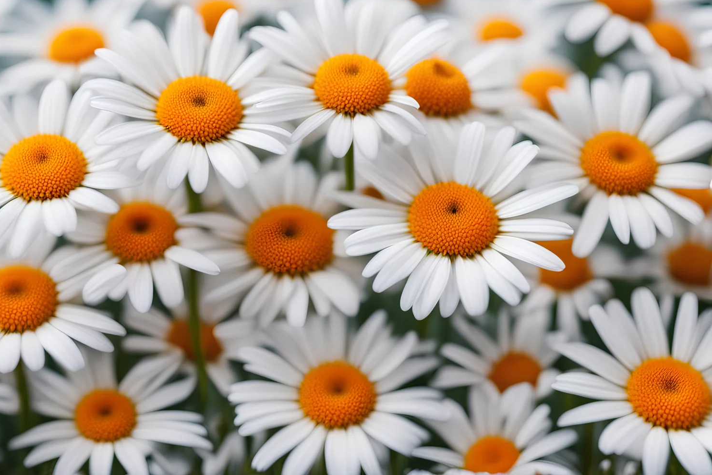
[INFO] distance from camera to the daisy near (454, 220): 10.1 in.
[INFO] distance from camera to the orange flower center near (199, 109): 10.3 in.
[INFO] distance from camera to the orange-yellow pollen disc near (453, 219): 10.1 in.
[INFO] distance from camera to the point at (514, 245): 9.9 in.
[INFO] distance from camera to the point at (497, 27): 13.4 in.
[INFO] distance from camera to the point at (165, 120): 10.3 in.
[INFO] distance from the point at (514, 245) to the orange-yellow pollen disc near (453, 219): 0.5 in.
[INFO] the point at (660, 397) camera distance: 10.0 in.
